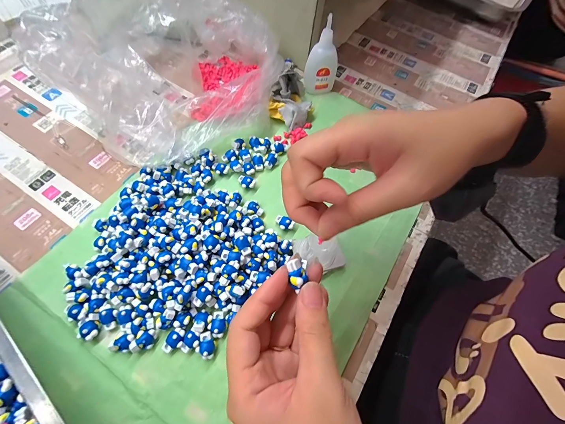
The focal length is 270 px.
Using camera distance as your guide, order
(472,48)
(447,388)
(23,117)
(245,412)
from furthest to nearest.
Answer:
(472,48), (23,117), (447,388), (245,412)

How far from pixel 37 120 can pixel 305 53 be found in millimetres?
371

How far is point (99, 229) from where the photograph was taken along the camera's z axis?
0.274 metres

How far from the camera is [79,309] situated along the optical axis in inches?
9.33

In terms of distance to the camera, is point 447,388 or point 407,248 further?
point 407,248

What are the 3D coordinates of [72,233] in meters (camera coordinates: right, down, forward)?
(-0.221, 0.023, 0.279)

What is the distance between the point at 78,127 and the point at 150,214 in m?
0.176

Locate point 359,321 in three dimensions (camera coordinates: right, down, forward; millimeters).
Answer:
(75, 106, 256)

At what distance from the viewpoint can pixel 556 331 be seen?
14.7 cm

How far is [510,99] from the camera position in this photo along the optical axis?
18.5 centimetres

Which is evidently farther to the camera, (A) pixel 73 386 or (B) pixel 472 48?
(B) pixel 472 48

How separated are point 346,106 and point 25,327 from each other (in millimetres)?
434

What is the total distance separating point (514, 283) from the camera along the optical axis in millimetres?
194

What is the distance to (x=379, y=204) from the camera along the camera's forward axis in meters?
0.154

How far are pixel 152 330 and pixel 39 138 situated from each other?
0.287m

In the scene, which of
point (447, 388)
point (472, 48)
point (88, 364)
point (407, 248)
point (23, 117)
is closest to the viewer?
point (447, 388)

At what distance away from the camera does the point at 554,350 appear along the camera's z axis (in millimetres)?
143

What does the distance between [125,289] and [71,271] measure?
6.0 centimetres

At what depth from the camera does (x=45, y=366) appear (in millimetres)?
225

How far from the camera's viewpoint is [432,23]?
1.555ft

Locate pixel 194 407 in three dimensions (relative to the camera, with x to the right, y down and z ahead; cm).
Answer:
(-7.3, 16.2, 22.0)

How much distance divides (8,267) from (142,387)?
0.181 meters

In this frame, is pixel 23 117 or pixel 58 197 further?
pixel 23 117
